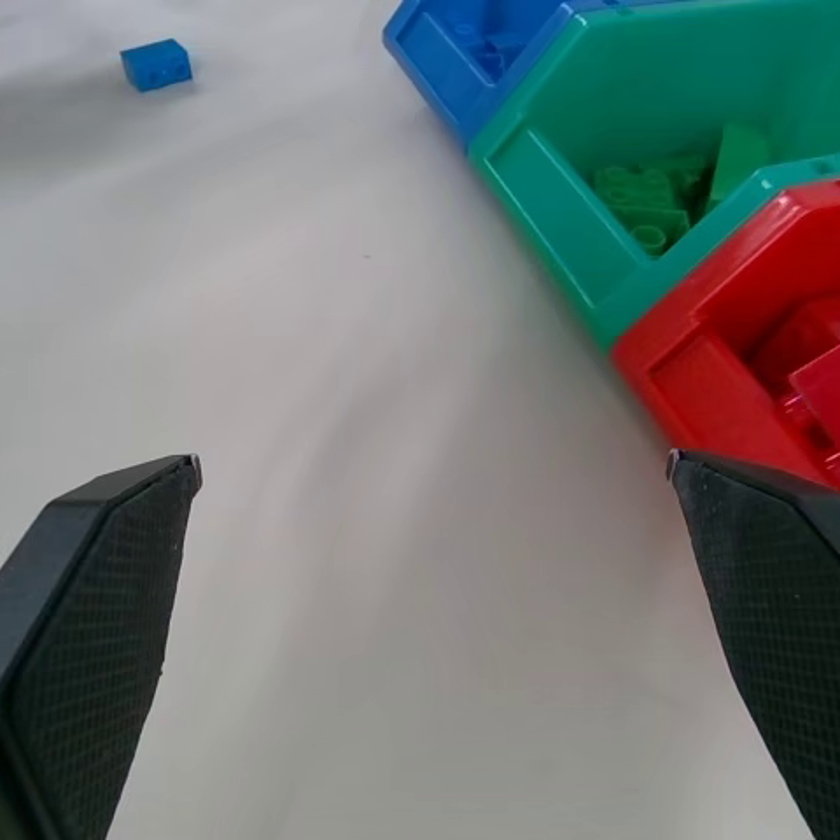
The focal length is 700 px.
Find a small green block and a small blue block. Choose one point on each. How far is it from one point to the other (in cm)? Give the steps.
Small green block: at (742, 153), depth: about 28.2 cm
Small blue block: at (156, 65), depth: about 37.5 cm
Gap across the image: about 28.6 cm
Depth gap = 37.5 - 28.2 = 9.3 cm
Distance = sqrt(gap across the image^2 + depth gap^2) = sqrt(28.6^2 + 9.3^2) = 30.1 cm
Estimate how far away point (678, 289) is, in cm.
20.3
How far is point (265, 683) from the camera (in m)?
0.177
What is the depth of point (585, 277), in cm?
23.4
